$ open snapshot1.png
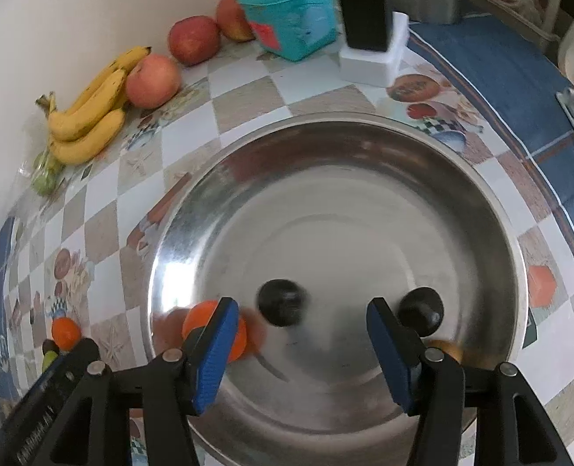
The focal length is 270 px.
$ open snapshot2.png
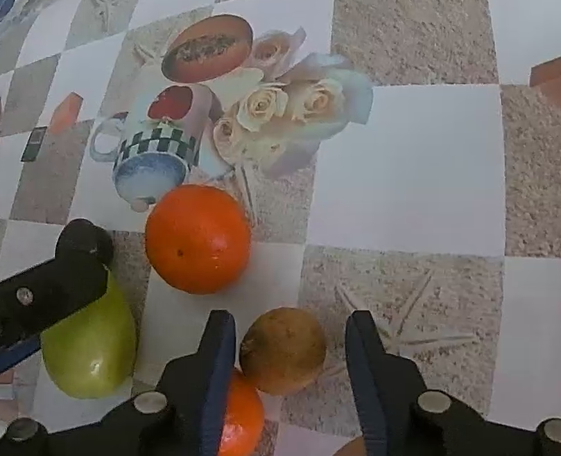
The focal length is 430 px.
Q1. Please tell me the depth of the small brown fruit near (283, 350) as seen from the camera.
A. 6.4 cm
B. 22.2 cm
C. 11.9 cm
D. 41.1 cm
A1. C

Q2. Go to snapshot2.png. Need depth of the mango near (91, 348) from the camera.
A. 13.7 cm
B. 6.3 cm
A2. A

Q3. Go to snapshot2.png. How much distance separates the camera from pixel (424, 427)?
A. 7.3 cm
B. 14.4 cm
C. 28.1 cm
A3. A

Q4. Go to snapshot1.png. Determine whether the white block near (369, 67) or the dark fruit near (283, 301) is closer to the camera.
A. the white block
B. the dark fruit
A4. B

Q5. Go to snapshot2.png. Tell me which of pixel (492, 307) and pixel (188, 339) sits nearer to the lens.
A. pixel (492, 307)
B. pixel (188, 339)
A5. A

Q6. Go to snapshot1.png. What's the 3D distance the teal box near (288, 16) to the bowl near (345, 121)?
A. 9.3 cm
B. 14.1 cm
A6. B

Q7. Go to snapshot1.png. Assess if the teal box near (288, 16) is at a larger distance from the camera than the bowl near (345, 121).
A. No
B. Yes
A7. B

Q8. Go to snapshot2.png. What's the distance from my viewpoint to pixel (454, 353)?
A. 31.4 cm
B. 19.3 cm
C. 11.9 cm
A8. C

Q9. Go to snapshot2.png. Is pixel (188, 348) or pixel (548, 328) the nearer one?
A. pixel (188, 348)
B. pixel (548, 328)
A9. B

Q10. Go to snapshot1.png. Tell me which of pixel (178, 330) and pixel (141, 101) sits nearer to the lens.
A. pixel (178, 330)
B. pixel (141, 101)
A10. A

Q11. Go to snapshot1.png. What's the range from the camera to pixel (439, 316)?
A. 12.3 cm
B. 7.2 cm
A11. A

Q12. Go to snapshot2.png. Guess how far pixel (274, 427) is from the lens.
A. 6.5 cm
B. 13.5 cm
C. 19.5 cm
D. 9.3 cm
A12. B

